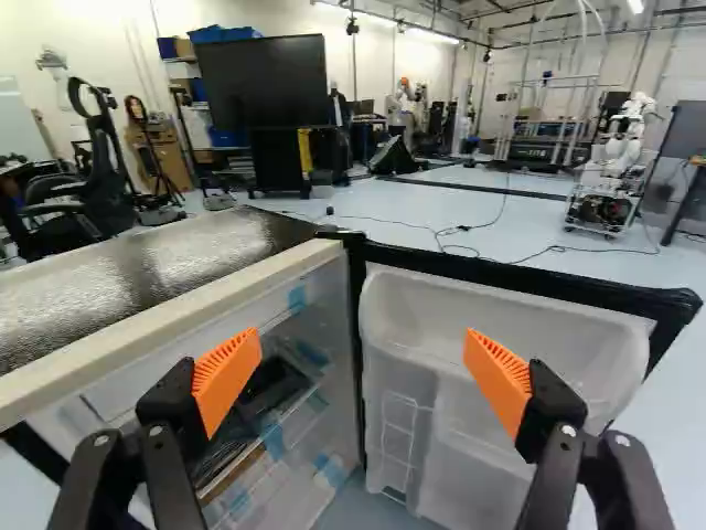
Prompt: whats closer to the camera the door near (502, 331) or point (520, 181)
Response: The door near (502, 331).

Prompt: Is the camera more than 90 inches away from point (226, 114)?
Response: Yes.

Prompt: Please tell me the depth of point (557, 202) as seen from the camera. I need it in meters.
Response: 3.465 meters.

